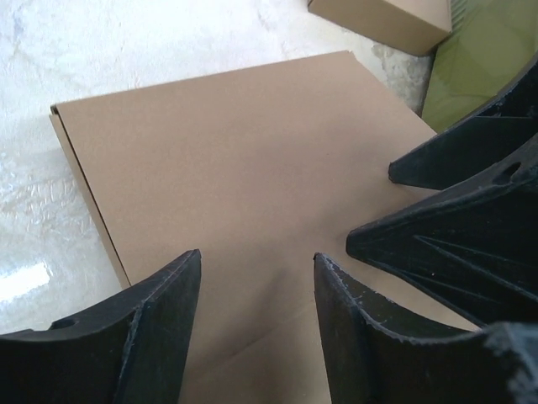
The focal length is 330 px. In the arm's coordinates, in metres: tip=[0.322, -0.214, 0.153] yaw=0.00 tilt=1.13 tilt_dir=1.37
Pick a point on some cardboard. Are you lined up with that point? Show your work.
Cardboard: pixel (253, 167)
Going straight down, the gripper lands at: (241, 262)
Offset right in the image ≈ 0.011 m
Offset up in the image ≈ 0.057 m
Image right, in the arm's axes = (cos(yaw), sin(yaw)) = (cos(0.00), sin(0.00)) = (1.000, 0.000)
Image up, in the arm's axes = (-sin(yaw), cos(yaw)) = (0.000, 1.000)
Move = offset right × image right + offset up × image up = 0.011 × (1.000, 0.000) + 0.057 × (0.000, 1.000) = (0.011, 0.057) m
New position = tip + move = (0.322, -0.214) + (0.011, 0.057) = (0.333, -0.157) m
Length of the move = √(0.011² + 0.057²) = 0.058 m
Lined up (within 0.02 m)? 0.058 ≥ 0.02, so no
